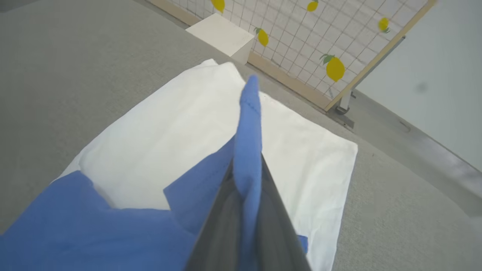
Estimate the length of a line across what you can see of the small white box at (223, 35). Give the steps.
True size ≈ 25.1 cm
Opposite edges: (200, 21), (249, 51)
Apparent size = √((249 − 200)² + (51 − 21)²) = 57 px
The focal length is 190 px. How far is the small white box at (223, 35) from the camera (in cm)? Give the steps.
Distance from the camera = focal length × true size ÷ apparent size = 190 × 25.1 ÷ 57 = 83.7 cm
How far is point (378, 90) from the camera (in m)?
0.878
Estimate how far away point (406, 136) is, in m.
0.996
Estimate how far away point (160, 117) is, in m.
0.273
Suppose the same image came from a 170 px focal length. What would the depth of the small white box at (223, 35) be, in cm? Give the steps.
Distance from the camera = focal length × true size ÷ apparent size = 170 × 25.1 ÷ 57 = 74.9 cm
